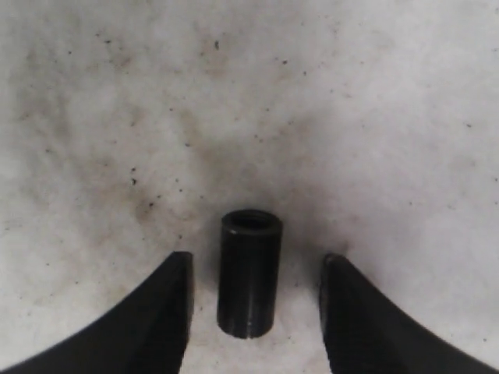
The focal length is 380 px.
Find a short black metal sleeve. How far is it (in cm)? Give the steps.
Position in the image: (249, 281)
Endpoints: (244, 338), (253, 209)
Span in pixels = √((253 − 244)² + (338 − 209)²) = 129 px
Real span ≈ 3.9 cm
Distance = focal length × real span / span in pixels = 380 × 3.9 / 129 = 11.5 cm
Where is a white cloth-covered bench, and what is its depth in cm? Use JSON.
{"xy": [351, 117], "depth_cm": 11.1}
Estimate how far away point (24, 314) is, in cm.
14.3
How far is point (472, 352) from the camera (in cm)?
12.4
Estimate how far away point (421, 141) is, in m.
0.110
